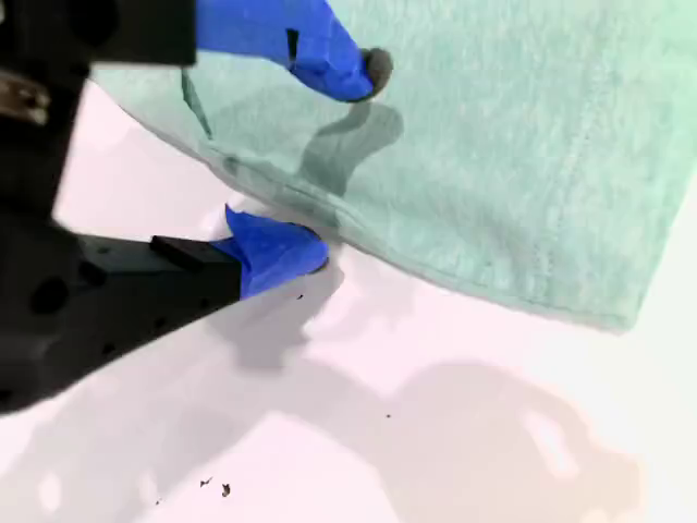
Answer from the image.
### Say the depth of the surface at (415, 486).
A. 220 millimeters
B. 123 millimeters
B

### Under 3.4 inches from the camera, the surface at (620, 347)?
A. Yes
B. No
B

